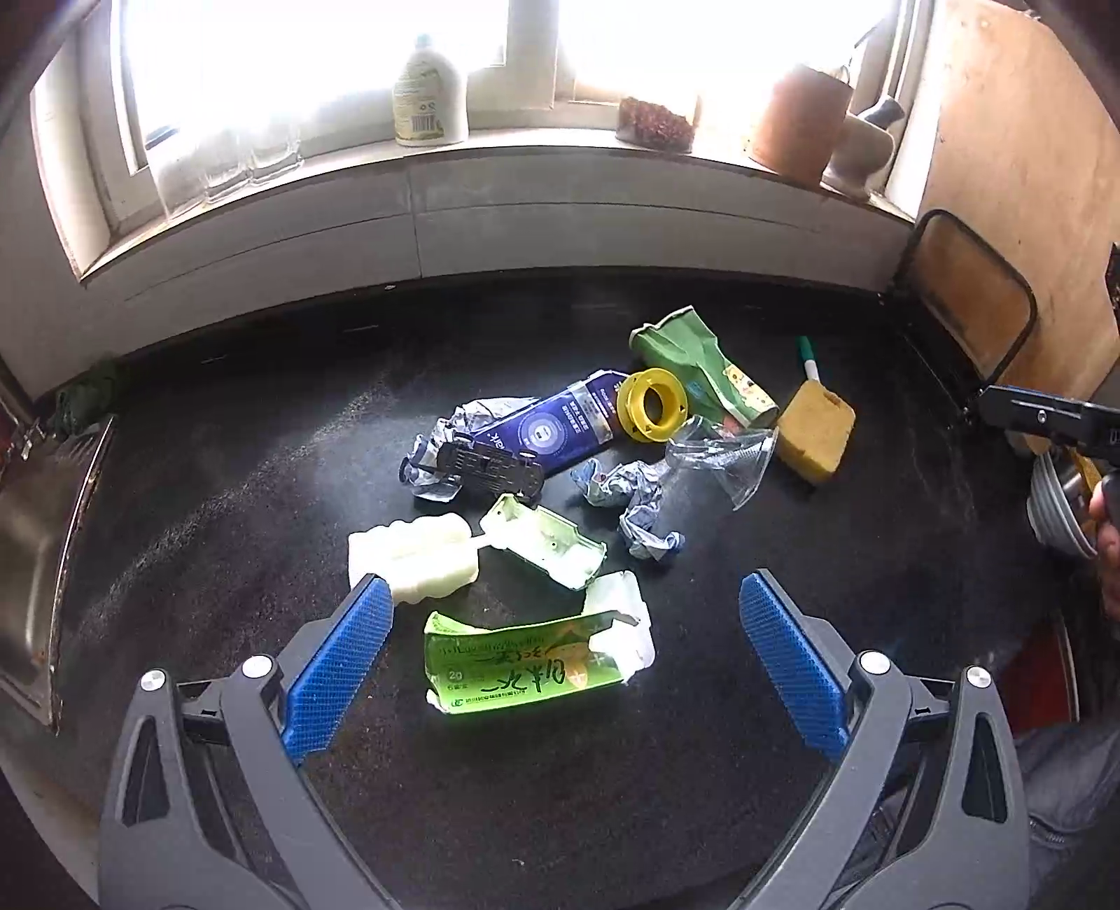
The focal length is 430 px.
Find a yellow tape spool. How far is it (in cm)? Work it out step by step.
Position in the image: (648, 407)
Endpoints: (652, 368), (652, 442)
Size in the image = 442 − 368 = 74 px
True size ≈ 5.7 cm
Distance = focal length × true size / size in the image = 430 × 5.7 / 74 = 33.1 cm
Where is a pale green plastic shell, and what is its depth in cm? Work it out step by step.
Position in the image: (547, 540)
Endpoints: (489, 511), (597, 571)
Size in the image = √((597 − 489)² + (571 − 511)²) = 124 px
True size ≈ 7.8 cm
Distance = focal length × true size / size in the image = 430 × 7.8 / 124 = 27.0 cm
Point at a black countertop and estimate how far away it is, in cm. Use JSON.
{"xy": [876, 561], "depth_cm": 28.7}
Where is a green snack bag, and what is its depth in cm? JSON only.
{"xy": [708, 372], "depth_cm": 34.0}
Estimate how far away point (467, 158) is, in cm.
30.5
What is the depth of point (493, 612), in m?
0.254
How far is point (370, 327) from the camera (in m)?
0.408
